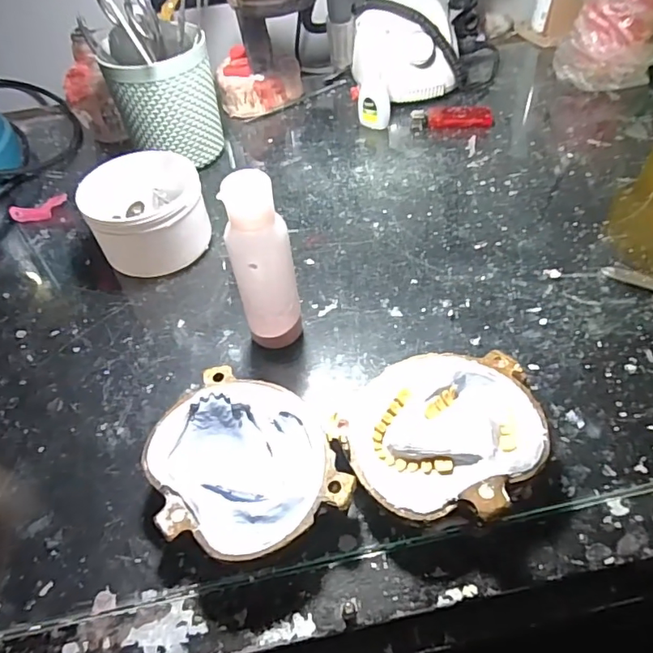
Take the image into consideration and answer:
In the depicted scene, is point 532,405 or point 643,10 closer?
point 532,405

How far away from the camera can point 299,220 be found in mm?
456

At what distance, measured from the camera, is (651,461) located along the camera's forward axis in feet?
0.97

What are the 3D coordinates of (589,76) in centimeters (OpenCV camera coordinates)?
(28.2, -26.8, 55.7)

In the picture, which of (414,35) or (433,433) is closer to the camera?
(433,433)

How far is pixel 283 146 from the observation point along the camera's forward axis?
21.08 inches

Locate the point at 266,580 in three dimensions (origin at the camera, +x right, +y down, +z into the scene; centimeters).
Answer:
(-3.1, 13.2, 26.9)

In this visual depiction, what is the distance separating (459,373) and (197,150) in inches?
13.35

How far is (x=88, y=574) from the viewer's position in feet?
0.91

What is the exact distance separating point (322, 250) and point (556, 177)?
9.06 inches

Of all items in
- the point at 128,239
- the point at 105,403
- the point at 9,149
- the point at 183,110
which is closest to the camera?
the point at 105,403

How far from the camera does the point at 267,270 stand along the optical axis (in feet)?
1.01

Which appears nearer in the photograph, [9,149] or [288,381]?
[288,381]

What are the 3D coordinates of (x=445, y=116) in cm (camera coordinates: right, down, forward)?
(12.2, -21.6, 53.4)

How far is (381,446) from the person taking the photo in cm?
28.9

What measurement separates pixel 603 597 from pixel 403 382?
23.2cm

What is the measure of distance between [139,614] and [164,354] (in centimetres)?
16.6

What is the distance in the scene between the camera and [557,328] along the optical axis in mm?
361

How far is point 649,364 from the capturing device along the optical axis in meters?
0.34

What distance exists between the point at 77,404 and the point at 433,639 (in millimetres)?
293

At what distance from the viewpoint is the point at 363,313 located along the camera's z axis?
0.38 meters

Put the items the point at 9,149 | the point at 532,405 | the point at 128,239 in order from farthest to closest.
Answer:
the point at 9,149 → the point at 128,239 → the point at 532,405

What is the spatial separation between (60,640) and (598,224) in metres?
0.46
